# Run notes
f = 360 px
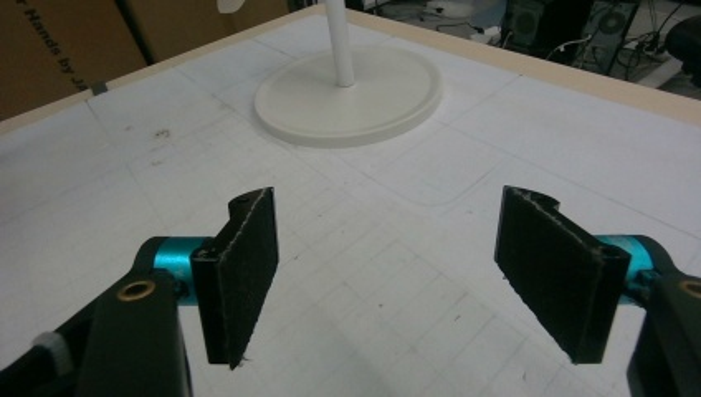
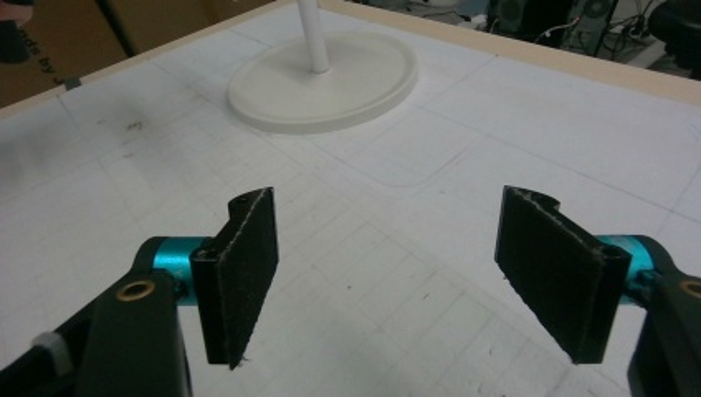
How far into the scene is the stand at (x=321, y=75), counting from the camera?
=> 38.5 cm
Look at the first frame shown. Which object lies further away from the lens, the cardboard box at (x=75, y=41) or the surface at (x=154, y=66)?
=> The cardboard box at (x=75, y=41)
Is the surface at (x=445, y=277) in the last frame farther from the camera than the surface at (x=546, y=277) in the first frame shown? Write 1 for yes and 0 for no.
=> 1
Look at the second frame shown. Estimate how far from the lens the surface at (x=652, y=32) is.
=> 88.1 cm
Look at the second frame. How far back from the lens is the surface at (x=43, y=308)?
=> 23.1 cm
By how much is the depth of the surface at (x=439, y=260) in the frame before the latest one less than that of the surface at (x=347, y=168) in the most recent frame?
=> 5.5 cm
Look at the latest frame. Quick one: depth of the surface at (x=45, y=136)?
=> 39.4 cm
